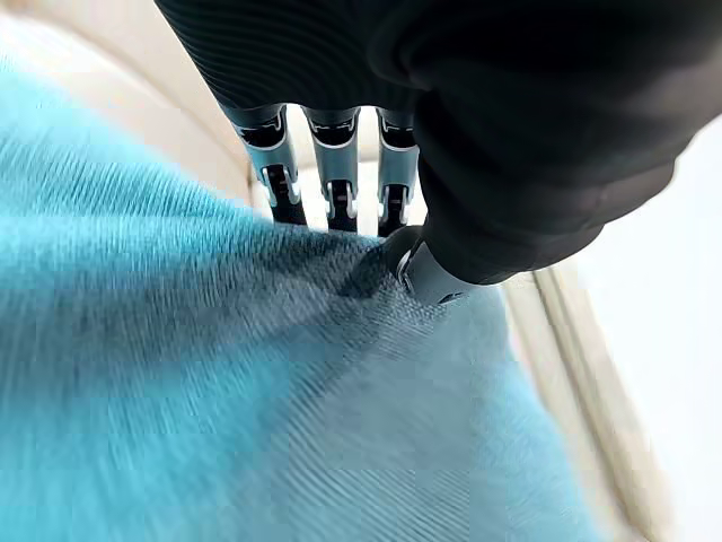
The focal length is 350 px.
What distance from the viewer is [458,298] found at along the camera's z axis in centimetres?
11.6

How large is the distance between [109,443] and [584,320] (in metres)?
0.470

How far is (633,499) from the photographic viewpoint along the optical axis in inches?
14.88

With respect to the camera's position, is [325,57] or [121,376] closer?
[325,57]

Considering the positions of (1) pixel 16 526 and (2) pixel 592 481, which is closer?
(1) pixel 16 526

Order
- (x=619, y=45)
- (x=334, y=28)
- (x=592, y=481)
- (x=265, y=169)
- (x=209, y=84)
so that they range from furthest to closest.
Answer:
(x=592, y=481)
(x=265, y=169)
(x=209, y=84)
(x=334, y=28)
(x=619, y=45)

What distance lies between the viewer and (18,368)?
3.38 inches

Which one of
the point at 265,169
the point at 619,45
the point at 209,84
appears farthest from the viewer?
the point at 265,169

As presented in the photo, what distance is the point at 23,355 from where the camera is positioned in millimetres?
87

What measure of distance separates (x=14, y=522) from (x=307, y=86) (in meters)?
0.113

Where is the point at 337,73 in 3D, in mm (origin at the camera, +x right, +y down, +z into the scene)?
(-7, -45, 74)

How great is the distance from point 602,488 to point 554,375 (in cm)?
12.7

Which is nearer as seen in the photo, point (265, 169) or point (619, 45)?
point (619, 45)

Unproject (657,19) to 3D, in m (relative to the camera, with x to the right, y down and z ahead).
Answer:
(0.029, -0.027, 0.034)

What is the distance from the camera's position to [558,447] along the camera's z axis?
0.136m

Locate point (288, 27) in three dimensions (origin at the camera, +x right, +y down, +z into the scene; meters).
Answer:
(-0.014, -0.046, 0.062)

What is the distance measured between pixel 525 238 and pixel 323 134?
83 mm

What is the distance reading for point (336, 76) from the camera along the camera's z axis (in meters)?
0.075

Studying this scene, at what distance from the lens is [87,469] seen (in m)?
0.087

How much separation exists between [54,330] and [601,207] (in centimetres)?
12.9

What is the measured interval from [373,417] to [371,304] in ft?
0.122

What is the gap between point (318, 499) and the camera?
0.102 m

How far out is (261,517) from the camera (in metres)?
0.096
